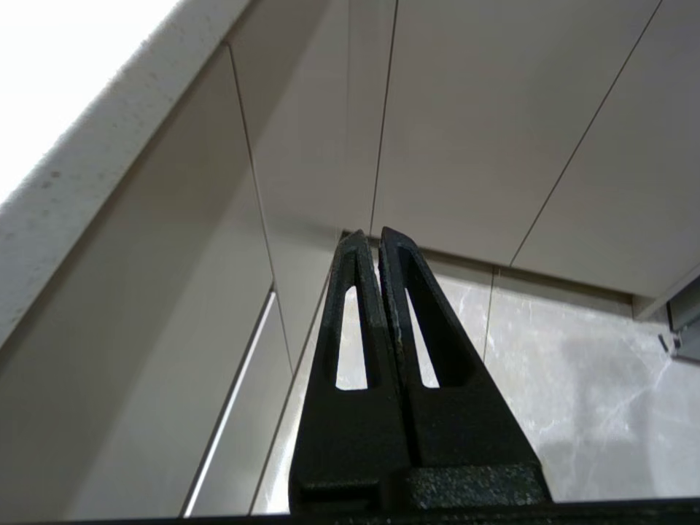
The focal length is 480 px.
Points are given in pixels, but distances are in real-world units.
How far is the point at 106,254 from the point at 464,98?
2.076 ft

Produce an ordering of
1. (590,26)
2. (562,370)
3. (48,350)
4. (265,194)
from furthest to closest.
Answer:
(562,370)
(590,26)
(265,194)
(48,350)

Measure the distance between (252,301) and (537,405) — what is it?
2.299 feet

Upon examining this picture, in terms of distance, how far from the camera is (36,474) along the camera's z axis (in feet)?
0.718

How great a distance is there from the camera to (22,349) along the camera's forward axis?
0.191 m

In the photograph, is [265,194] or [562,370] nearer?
[265,194]

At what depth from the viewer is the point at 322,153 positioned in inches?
25.78

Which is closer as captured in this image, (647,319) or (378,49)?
(378,49)

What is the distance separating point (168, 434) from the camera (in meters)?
0.363

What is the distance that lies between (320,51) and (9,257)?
1.450ft

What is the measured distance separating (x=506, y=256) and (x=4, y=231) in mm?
972

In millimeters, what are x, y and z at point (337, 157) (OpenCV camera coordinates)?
(-22, -168, 762)

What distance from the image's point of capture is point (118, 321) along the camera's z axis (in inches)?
10.24

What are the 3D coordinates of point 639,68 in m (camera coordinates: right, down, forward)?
(0.378, -0.255, 0.633)

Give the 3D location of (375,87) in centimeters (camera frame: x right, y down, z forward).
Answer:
(3.9, -27.9, 75.9)

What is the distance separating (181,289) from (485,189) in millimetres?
671

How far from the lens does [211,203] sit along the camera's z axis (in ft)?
1.143

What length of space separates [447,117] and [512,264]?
1.306ft

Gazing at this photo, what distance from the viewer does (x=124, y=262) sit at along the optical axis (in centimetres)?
25.4

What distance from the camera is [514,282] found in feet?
3.630

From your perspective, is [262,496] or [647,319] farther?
[647,319]

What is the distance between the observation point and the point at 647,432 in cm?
94.0

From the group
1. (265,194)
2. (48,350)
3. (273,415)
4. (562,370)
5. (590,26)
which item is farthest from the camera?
(562,370)
